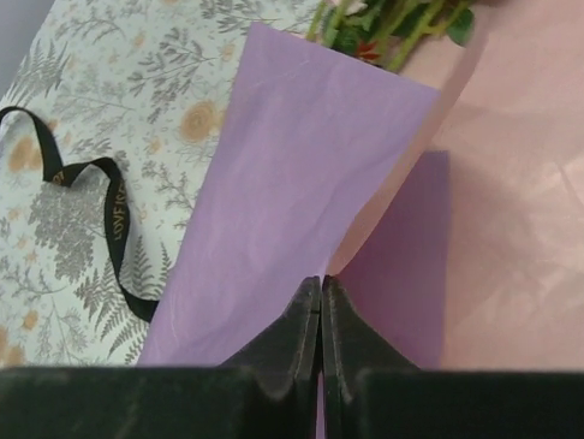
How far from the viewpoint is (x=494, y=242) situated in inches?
9.94

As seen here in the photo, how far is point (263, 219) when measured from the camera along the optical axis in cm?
31.9

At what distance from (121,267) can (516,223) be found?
0.316 meters

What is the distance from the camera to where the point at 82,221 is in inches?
18.26

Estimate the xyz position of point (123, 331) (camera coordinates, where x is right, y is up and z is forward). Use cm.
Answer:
(-13.6, -9.0, 38.9)

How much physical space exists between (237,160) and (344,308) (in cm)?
23.8

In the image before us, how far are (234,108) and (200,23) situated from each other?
0.543 feet

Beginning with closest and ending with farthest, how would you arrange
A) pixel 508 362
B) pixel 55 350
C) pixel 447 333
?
1. pixel 508 362
2. pixel 447 333
3. pixel 55 350

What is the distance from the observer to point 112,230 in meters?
0.400

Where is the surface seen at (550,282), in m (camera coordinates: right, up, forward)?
(0.133, -0.032, 0.232)

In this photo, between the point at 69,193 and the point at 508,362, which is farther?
the point at 69,193

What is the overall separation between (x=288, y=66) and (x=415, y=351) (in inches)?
8.03

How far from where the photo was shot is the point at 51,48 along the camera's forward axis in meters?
0.613

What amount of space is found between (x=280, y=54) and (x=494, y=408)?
328 mm

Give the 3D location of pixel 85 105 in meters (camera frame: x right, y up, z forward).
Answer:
(-0.222, 0.123, 0.526)

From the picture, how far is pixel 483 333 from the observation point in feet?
0.793

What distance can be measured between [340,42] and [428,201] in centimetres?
12.2

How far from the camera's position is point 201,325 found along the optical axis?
0.318 meters

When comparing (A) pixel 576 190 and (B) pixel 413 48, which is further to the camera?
(B) pixel 413 48

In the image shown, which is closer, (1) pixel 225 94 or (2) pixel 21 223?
(1) pixel 225 94

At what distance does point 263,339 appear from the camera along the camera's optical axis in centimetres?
9.3

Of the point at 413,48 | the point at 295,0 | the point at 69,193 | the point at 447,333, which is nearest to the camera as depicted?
the point at 447,333

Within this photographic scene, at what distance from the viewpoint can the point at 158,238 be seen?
40.0cm
